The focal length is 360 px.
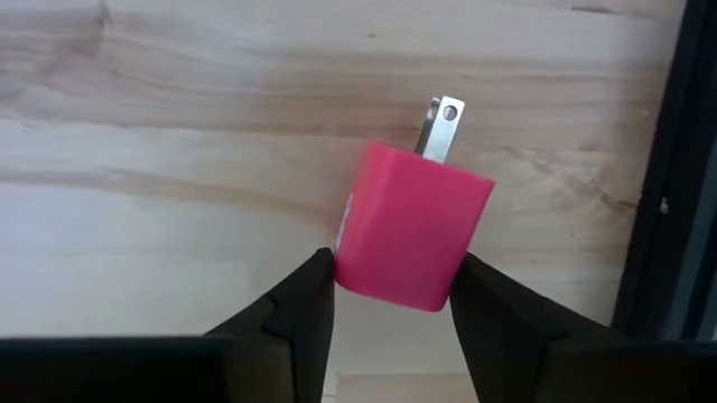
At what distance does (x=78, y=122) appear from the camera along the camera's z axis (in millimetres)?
110

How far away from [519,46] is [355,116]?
0.060m

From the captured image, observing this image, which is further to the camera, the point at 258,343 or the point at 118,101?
the point at 118,101

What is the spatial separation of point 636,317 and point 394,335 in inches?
3.68

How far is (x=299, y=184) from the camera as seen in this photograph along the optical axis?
0.400 ft

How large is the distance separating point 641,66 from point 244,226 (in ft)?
0.491

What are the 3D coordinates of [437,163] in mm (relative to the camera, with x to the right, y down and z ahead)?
(20, -10, 90)

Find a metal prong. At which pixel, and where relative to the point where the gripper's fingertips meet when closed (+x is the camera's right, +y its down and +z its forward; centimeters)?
(440,127), offset (1.2, -3.9, -1.2)

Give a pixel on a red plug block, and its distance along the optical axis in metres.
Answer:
(413, 242), 0.093 metres

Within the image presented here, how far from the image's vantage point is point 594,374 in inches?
1.91

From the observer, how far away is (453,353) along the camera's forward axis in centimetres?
14.3

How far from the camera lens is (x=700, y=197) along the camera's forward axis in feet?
0.394

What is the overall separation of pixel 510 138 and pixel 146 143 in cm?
12.1

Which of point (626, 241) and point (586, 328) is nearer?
point (586, 328)

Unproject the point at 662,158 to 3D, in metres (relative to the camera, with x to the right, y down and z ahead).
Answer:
(0.110, -0.016, 0.130)

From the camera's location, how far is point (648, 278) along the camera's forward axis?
135 mm

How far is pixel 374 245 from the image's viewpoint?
0.094 meters

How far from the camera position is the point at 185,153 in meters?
0.116

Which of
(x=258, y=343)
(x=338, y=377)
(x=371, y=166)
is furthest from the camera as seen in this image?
(x=338, y=377)
